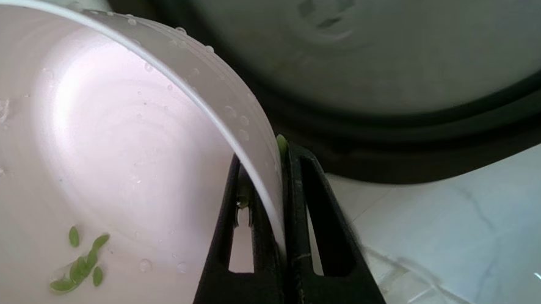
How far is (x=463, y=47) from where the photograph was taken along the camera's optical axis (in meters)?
0.210

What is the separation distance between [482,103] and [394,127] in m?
0.048

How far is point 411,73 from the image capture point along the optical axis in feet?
0.749

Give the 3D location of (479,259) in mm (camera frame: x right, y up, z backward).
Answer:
(251, -130, -489)

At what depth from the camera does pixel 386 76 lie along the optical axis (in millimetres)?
234

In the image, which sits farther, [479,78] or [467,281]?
[467,281]

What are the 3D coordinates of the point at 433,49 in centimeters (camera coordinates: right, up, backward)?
(8.5, 5.4, -21.6)

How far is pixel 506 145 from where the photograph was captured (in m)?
0.219

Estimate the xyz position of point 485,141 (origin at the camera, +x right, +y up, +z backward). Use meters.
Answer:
(0.116, 0.005, -0.224)

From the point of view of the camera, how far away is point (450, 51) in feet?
0.702

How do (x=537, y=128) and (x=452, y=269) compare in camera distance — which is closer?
(x=537, y=128)

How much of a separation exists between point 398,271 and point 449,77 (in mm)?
357

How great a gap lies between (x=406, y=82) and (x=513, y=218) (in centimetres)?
31.8

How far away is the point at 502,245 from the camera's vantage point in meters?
0.474

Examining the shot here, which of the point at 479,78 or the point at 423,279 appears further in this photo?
the point at 423,279

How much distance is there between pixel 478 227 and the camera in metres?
0.470

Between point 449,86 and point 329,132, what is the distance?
7.5cm

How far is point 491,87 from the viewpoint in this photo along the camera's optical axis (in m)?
0.215

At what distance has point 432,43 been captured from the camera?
21.5 centimetres

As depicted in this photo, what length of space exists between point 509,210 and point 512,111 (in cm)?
29.4
